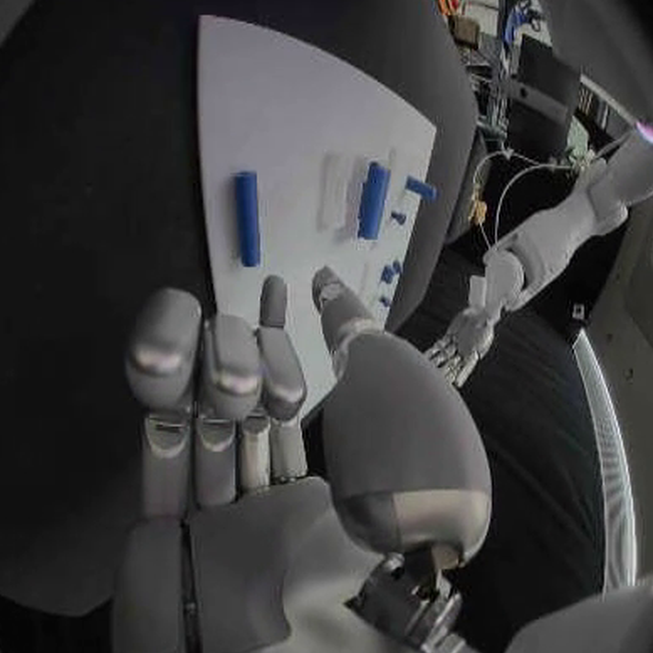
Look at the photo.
> At which pixel can you see any rod, and how far away, in meters? Don't guess: give "missing" if it isn't shown.
(245, 215), 0.129m
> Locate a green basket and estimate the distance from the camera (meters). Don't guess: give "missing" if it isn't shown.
missing
> The spot at pixel (193, 146) is how far from the camera, in meters? Digits only.
0.102
> How distant is the spot at pixel (150, 187) from the spot at pixel (262, 98), in meters? Digits only.
0.083
